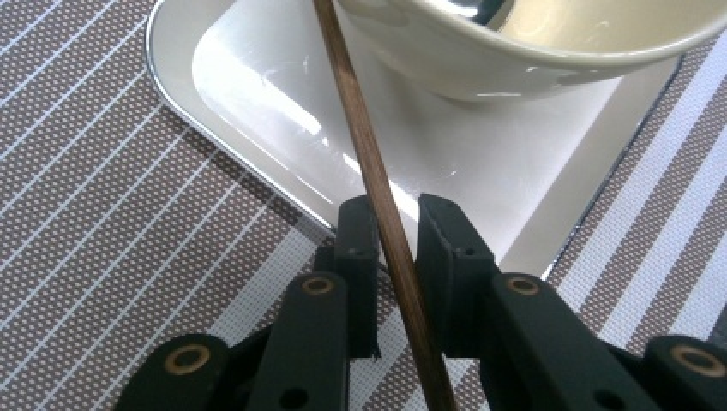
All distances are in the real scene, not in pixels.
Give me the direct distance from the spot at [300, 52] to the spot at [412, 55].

2.1 inches

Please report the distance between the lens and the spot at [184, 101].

4.7 inches

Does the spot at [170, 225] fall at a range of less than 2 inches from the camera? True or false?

False

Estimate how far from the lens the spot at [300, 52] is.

5.4 inches

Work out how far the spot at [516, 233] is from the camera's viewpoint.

5.4 inches

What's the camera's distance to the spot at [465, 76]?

3.8 inches

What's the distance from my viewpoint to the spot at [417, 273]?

3.5 inches

